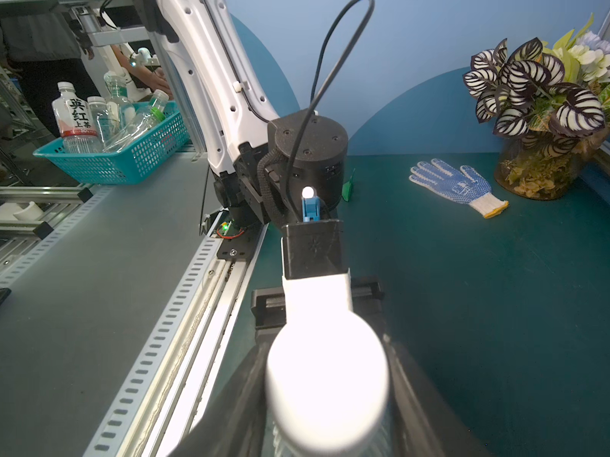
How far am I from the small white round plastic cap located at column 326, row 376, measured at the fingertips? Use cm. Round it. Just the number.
2
